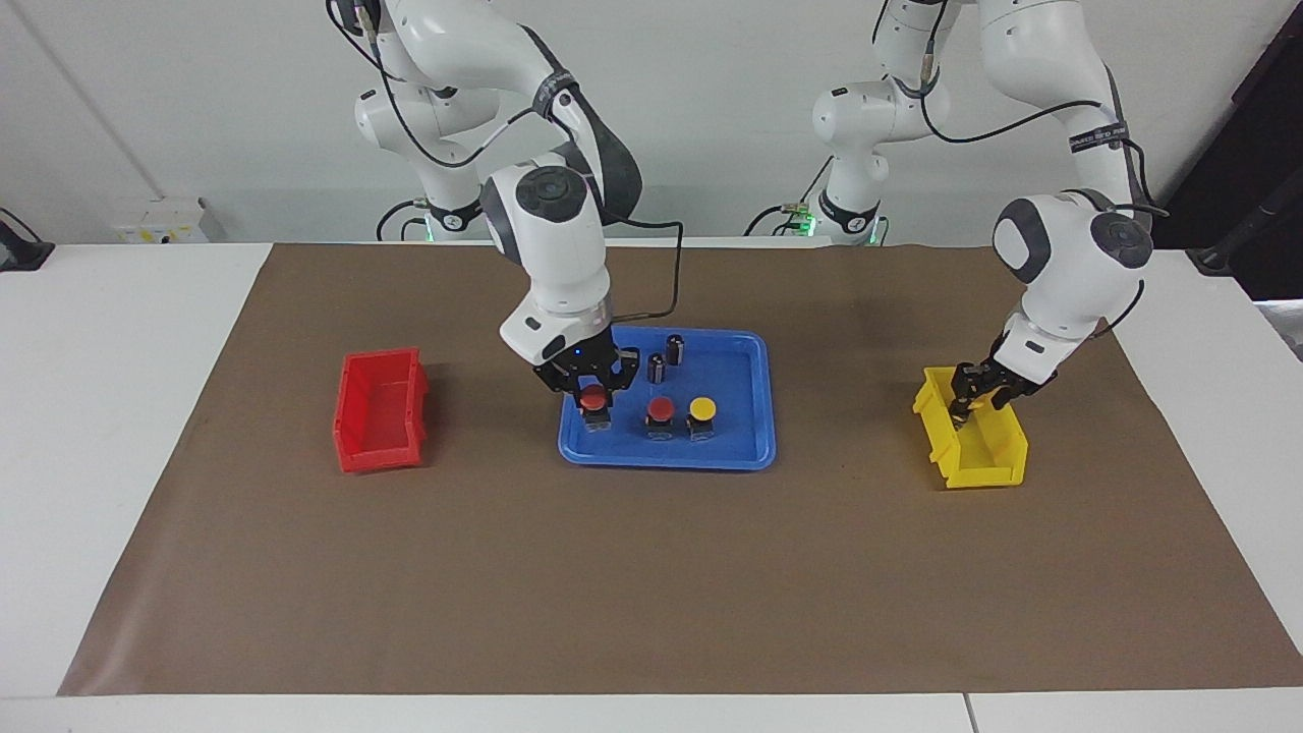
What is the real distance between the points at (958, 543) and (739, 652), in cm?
35.8
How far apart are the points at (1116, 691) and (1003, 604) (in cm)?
15.4
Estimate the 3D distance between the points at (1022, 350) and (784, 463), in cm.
36.4
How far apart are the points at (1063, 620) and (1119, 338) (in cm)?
57.1
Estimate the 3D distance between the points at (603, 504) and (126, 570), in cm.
65.4
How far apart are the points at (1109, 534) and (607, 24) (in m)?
1.445
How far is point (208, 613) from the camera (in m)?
0.826
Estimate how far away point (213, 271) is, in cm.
117.8
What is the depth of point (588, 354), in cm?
74.0
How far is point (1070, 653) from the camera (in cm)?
81.8
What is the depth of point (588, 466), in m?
0.962
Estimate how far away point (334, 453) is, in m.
0.920
